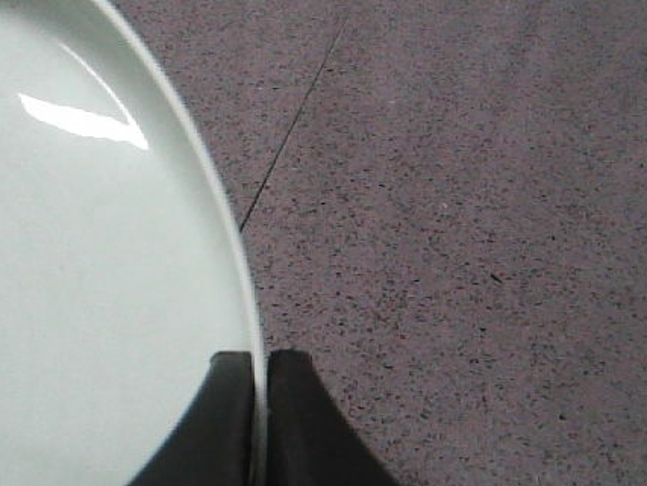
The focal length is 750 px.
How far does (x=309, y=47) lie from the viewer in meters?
0.497

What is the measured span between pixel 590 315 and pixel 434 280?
0.070 metres

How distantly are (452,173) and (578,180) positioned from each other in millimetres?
68

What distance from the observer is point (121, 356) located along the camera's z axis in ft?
0.452

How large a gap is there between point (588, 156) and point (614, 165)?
0.014 metres

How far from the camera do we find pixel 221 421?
9.2cm

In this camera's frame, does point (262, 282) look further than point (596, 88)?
No

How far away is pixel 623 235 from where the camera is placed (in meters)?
0.396

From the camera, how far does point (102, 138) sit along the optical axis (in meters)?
0.142

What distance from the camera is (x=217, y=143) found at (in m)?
0.414

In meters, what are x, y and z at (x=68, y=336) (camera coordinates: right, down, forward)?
(-0.048, 0.018, 0.140)

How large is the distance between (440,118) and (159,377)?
1.137 feet

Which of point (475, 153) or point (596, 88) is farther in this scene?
point (596, 88)

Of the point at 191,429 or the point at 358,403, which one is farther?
the point at 358,403

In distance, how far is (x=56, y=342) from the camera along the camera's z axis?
0.140 m

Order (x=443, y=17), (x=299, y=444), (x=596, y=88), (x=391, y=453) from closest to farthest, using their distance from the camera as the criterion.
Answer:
(x=299, y=444) < (x=391, y=453) < (x=596, y=88) < (x=443, y=17)

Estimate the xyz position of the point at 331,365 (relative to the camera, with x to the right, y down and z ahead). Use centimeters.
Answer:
(0.3, 5.1, 31.7)

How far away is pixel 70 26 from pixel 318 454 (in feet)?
0.318

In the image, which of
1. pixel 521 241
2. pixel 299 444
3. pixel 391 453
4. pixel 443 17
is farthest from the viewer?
pixel 443 17

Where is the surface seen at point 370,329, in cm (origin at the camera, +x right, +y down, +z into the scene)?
(2.0, 3.8, 33.3)

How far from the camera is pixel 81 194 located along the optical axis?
0.465ft

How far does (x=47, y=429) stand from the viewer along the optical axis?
0.139 meters
